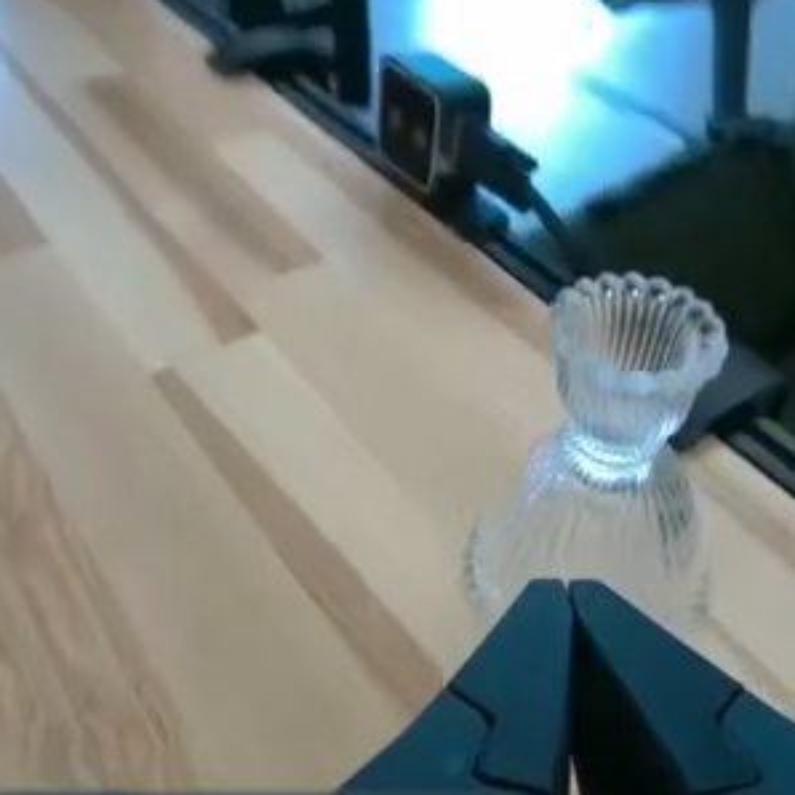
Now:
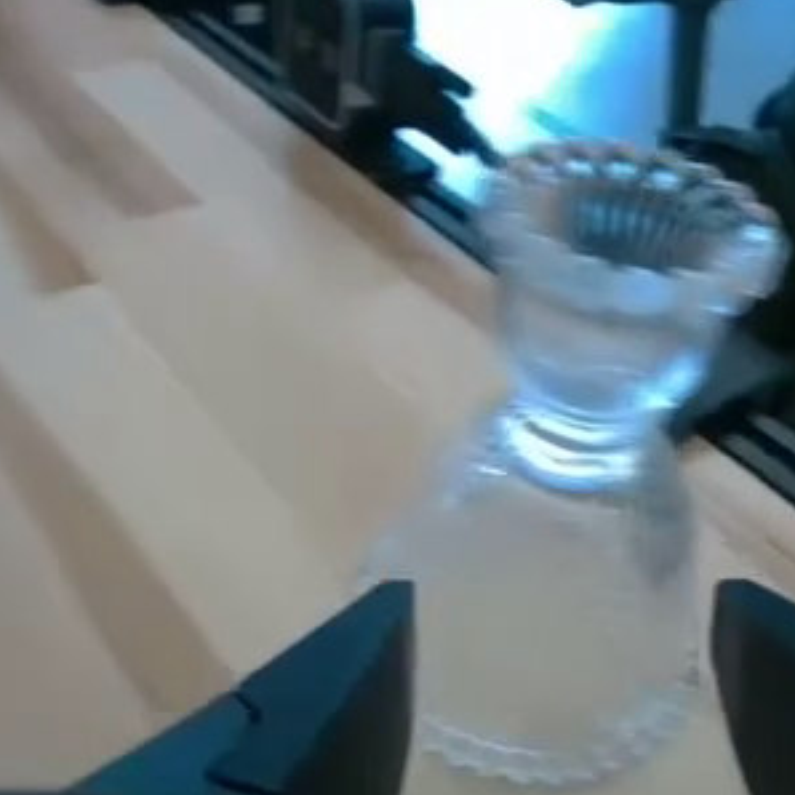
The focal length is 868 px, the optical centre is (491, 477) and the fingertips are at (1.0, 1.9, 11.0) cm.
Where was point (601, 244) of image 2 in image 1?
[619, 350]
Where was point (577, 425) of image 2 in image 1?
[611, 451]
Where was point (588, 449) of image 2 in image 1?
[619, 463]
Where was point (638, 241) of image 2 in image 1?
[641, 348]
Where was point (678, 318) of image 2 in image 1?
[667, 395]
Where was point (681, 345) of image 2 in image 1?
[670, 409]
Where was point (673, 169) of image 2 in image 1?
[666, 293]
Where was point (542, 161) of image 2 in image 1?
[584, 293]
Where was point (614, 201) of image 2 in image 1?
[627, 322]
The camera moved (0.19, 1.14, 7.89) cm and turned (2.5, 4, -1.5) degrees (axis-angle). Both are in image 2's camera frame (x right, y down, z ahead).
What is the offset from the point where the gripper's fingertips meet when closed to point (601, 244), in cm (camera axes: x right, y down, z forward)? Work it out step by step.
Match in image 1: (619, 350)
Lens distortion: small
Corrected for the turn = (619, 350) rotated by (-2.5, -4, 1.5) degrees = (560, 392)
Disparity in y = 392 − 244 = 148 px
Pixels from centre = 392 − 477 = -85 px
Depth = (focal length × move down − pixels from centre × move ahead) / disparity = (868 × 1.14 − (-85) × 7.89) / 148 = (989.52 − (-670.65)) / 148 = 1660.17 / 148 = 11.2 cm
Right of the camera = (x − centre x) × depth / focal length = (601 − 491) × 11.2 / 868 = 1.4 cm
Down from the camera = (y − centre y) × depth / focal length = (244 − 477) × 11.2 / 868 = -3.0 cm
Offset = (right, down, depth) − fingertips = (1.4, -3.0, 11.2) − (1.0, 1.9, 11.0) = (0.4, -4.9, 0.2) cm
Would the fingertips close on that exact spot? no
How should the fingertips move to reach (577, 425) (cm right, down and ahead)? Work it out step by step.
Match in image 1: (611, 451)
Lens distortion: small
Corrected for the turn = (611, 451) rotated by (-2.5, -4, 1.5) degrees = (550, 491)
Disparity in y = 491 − 425 = 66 px
Pixels from centre = 491 − 477 = 14 px
Depth = (focal length × move down − pixels from centre × move ahead) / disparity = (868 × 1.14 − 14 × 7.89) / 66 = (989.52 − 110.46) / 66 = 879.06 / 66 = 13.3 cm
Right of the camera = (x − centre x) × depth / focal length = (577 − 491) × 13.3 / 868 = 1.3 cm
Down from the camera = (y − centre y) × depth / focal length = (425 − 477) × 13.3 / 868 = -0.8 cm
Offset = (right, down, depth) − fingertips = (1.3, -0.8, 13.3) − (1.0, 1.9, 11.0) = (0.3, -2.7, 2.3) cm
Would the fingertips close on that exact spot? no
